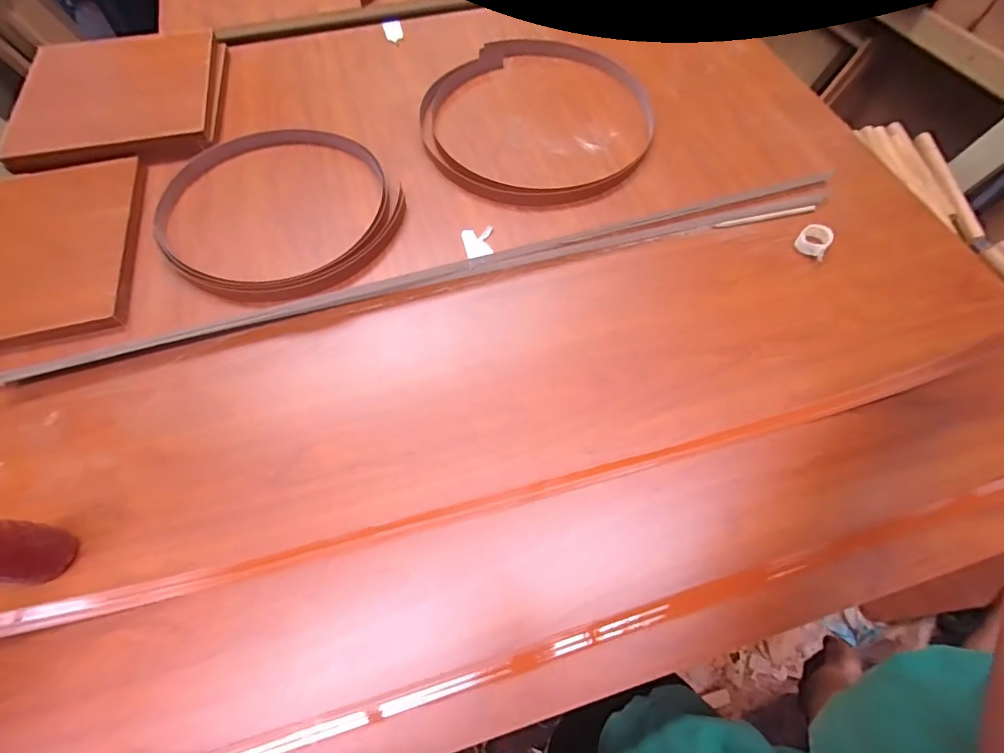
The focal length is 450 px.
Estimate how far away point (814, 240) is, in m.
0.653
